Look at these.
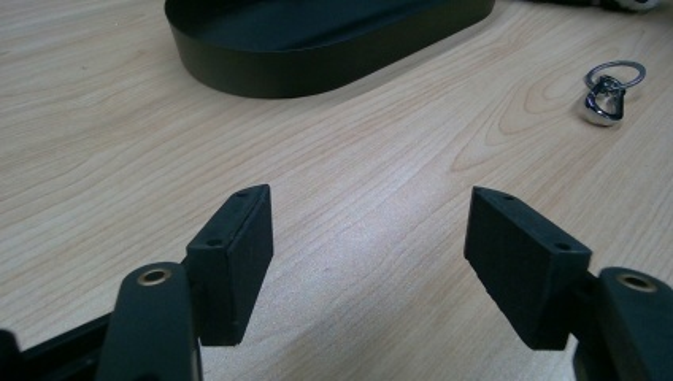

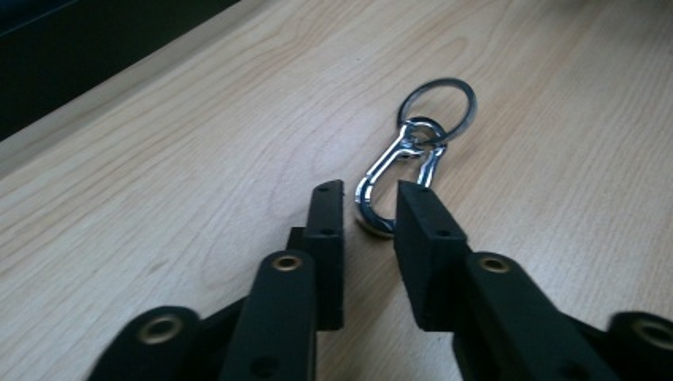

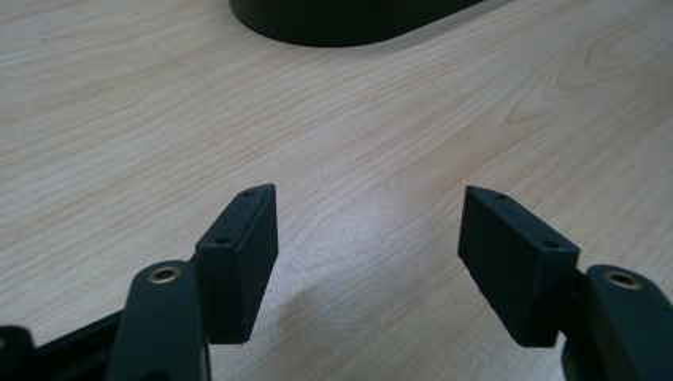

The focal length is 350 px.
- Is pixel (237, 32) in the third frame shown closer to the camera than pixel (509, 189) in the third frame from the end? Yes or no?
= no
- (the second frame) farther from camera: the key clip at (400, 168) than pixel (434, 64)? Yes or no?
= no
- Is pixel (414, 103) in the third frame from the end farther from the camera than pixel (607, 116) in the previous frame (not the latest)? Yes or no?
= yes
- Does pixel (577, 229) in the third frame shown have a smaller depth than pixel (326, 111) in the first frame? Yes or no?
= yes
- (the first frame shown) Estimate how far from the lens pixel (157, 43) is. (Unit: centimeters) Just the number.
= 25.7
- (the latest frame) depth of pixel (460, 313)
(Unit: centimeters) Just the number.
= 11.6
